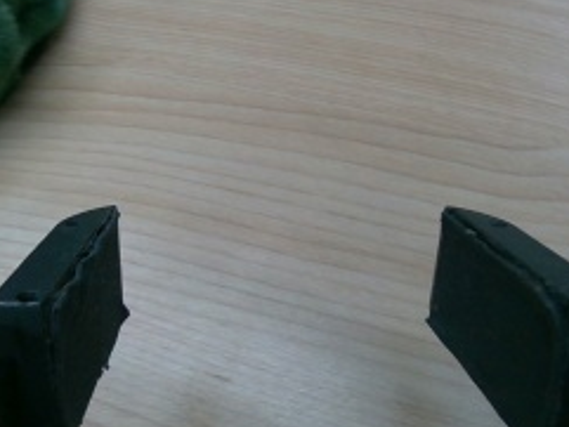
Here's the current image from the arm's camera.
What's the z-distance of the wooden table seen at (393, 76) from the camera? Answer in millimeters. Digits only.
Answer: 183
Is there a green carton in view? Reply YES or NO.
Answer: NO.
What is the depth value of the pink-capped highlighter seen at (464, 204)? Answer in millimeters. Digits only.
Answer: Pink-capped highlighter not found.
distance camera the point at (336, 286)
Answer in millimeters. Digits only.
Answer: 141
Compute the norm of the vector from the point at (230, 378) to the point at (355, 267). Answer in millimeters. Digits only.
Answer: 45
